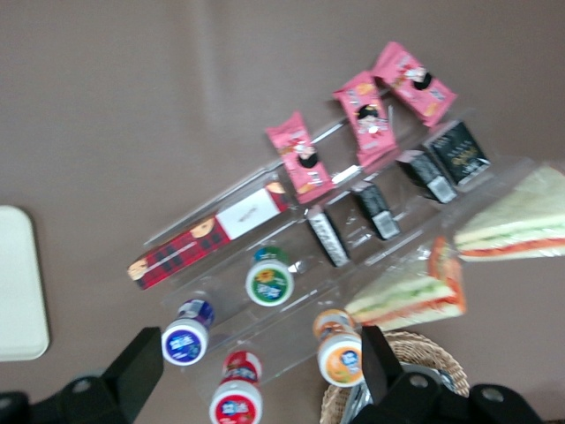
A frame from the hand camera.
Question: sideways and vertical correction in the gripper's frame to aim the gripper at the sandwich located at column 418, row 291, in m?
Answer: 0.143 m right and 0.050 m down

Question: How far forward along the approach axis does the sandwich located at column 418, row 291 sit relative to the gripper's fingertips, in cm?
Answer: about 18.4 cm

